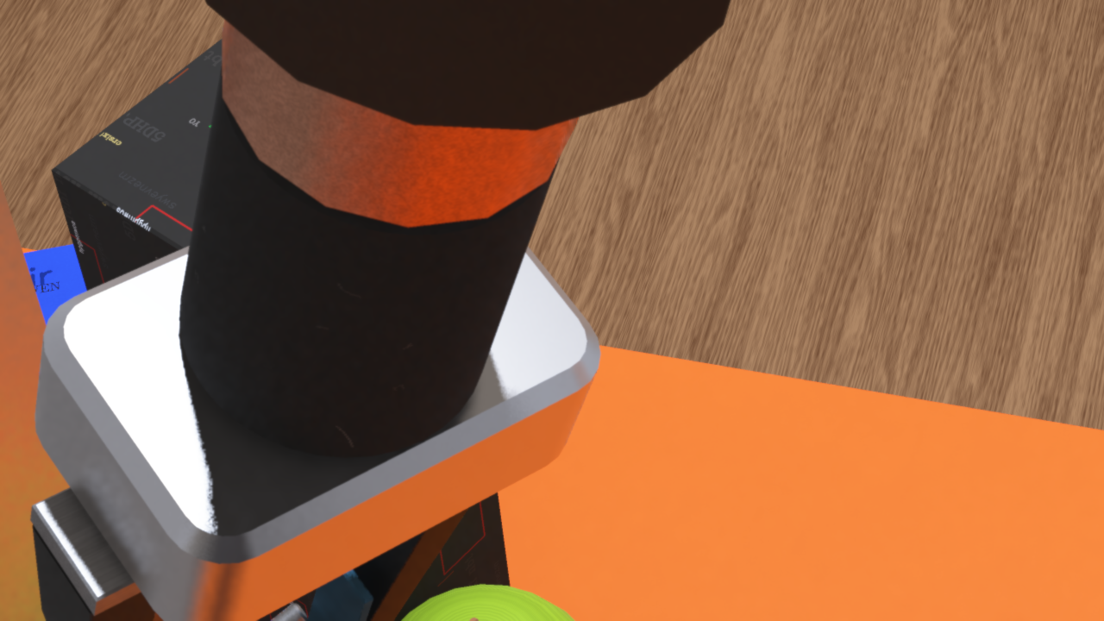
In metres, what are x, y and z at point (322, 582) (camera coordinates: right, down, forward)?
(-0.039, 0.046, 0.435)

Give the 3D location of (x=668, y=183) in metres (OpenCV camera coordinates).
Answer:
(0.098, -0.106, 2.164)

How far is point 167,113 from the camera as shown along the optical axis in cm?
65.3

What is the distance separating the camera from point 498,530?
75.6 centimetres

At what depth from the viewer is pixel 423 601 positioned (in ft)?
2.43

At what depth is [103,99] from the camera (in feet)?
7.48

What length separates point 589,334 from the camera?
44.4 cm

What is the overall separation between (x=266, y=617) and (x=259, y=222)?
37.8 cm

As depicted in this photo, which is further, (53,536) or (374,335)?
(53,536)

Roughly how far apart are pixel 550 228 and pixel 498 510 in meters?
1.39

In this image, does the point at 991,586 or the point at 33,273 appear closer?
the point at 991,586

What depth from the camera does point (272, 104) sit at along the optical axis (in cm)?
35.3

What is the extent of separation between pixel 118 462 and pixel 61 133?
1.89 m

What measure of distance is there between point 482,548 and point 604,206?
4.615 ft

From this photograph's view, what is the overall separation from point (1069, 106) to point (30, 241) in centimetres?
88.2

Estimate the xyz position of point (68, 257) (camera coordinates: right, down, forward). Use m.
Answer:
(-0.158, -0.017, 0.848)

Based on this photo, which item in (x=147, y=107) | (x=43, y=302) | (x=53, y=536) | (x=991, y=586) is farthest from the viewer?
(x=43, y=302)

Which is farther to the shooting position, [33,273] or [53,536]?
[33,273]

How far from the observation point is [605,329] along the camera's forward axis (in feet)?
6.76

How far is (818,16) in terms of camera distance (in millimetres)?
2290

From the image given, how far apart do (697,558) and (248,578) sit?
0.39 metres

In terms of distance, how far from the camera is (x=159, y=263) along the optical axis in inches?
17.04

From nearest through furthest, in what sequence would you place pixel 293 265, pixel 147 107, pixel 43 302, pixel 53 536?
pixel 293 265 < pixel 53 536 < pixel 147 107 < pixel 43 302
